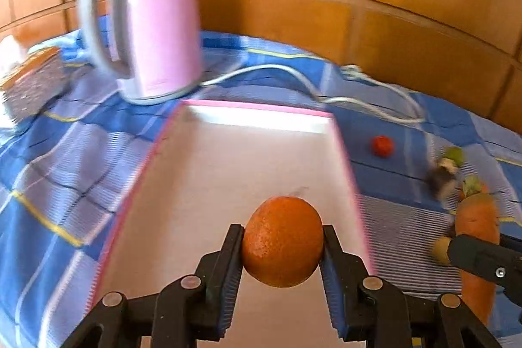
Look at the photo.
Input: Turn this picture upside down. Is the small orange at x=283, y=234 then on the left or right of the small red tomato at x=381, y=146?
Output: right
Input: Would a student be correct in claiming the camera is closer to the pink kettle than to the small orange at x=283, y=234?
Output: no
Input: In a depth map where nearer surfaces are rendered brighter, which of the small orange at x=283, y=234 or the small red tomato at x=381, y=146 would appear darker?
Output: the small red tomato
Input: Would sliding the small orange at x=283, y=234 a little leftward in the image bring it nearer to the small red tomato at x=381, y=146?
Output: no
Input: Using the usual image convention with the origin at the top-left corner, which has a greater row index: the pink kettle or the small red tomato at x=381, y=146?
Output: the small red tomato
